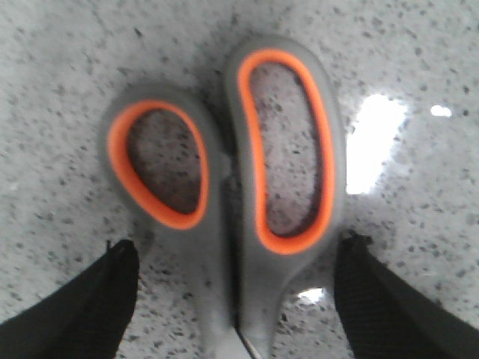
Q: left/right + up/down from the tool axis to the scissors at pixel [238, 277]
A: left 0.000 m, then down 0.010 m
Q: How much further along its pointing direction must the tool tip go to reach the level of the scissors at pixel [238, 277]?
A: 0.010 m
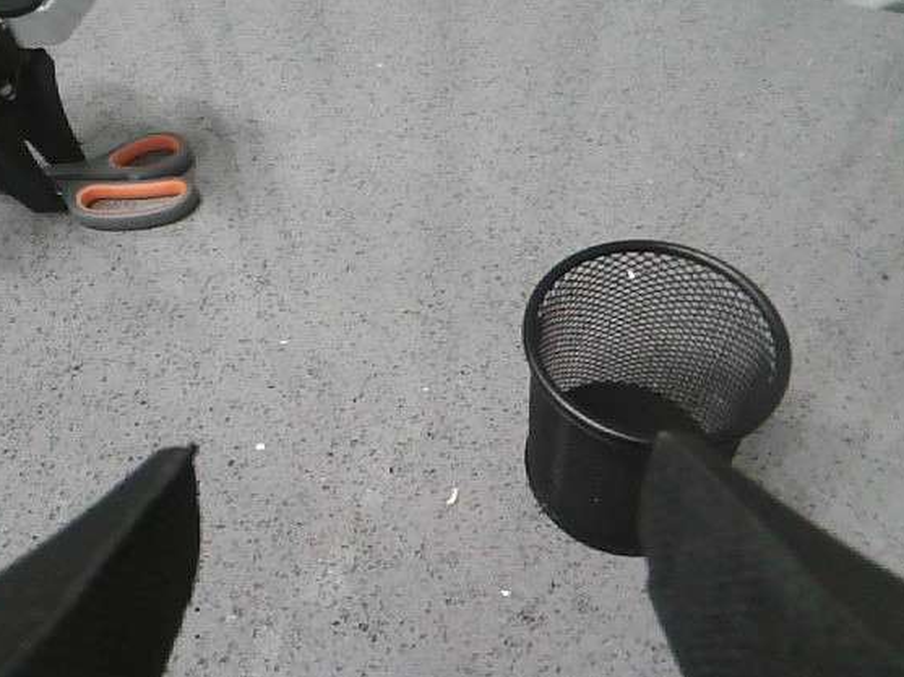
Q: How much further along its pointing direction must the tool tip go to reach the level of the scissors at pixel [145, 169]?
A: 0.366 m
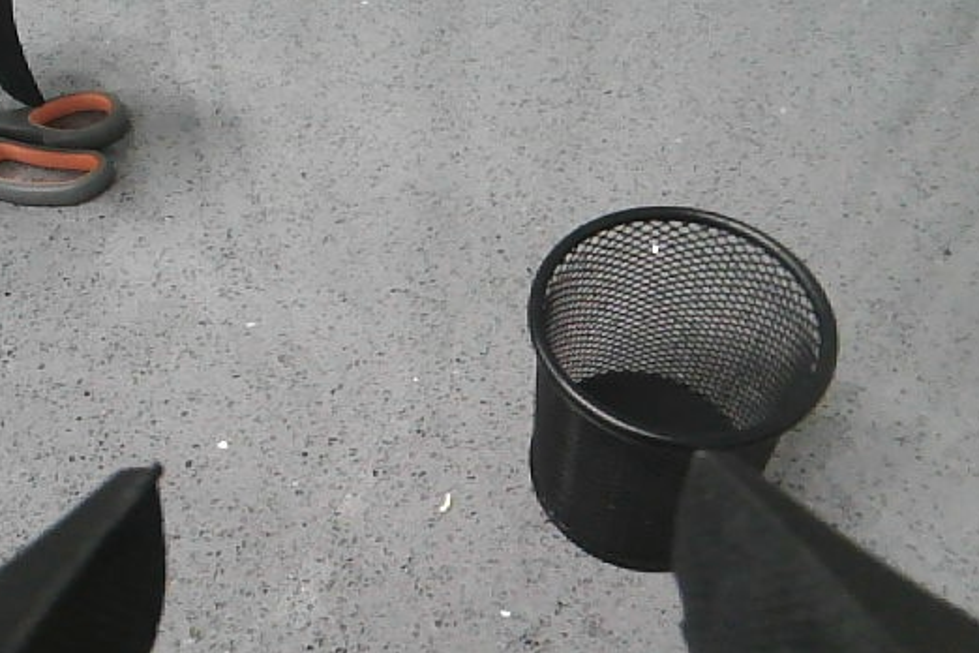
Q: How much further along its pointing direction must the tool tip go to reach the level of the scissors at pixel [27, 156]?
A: 0.354 m
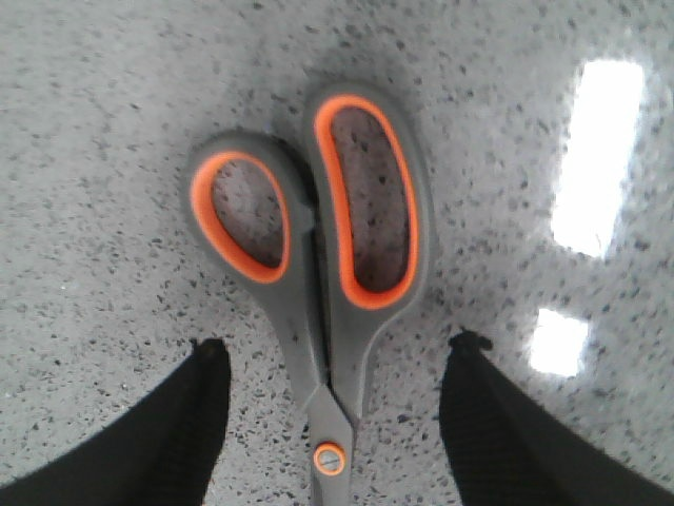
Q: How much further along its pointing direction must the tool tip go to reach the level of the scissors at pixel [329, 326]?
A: 0.051 m
